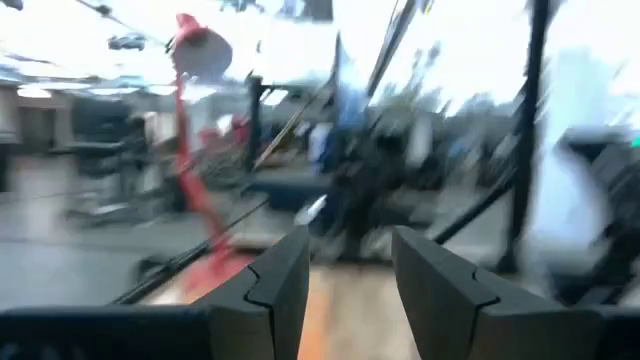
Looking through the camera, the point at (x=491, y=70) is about 2.11 metres away.
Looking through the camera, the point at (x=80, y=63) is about 3.13 metres away.
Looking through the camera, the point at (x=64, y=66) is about 3.13 metres away.
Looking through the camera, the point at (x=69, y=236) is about 2.62 metres away.
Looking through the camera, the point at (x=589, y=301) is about 0.49 metres away.
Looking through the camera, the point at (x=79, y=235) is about 2.65 metres away.
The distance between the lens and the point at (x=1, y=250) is 2.33 metres.
